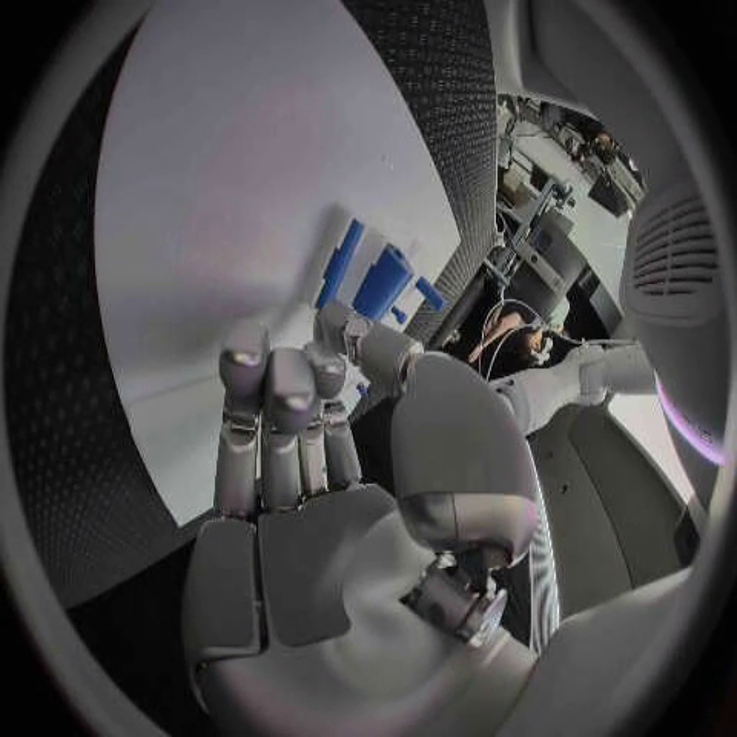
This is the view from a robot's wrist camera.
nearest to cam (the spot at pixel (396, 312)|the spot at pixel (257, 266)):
The spot at pixel (257, 266)
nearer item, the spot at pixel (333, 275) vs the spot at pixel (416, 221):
The spot at pixel (333, 275)
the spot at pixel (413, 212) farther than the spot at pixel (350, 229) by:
4.8 centimeters
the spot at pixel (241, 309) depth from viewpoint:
10.2 centimeters
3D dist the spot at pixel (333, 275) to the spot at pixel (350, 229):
2.6 centimeters
